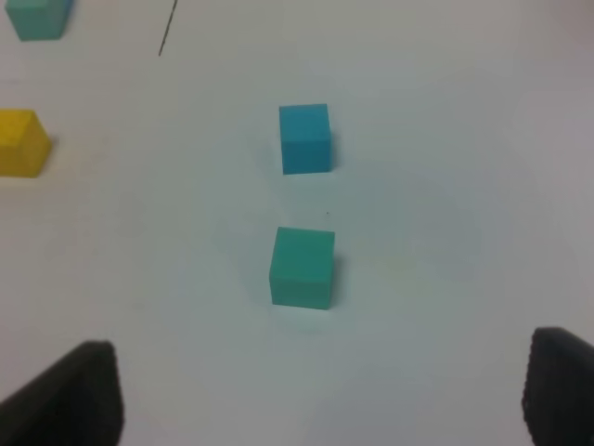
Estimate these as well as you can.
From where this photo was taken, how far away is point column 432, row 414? I'd say 33.9 centimeters.
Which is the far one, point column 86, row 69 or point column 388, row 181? point column 86, row 69
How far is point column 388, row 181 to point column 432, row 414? I get 19.1 centimeters.
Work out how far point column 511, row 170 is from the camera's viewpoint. Estimated at 46.0 centimeters.
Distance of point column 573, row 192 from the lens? Depth: 44.3 centimeters.
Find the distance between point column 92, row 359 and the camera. I'd say 10.6 centimeters.
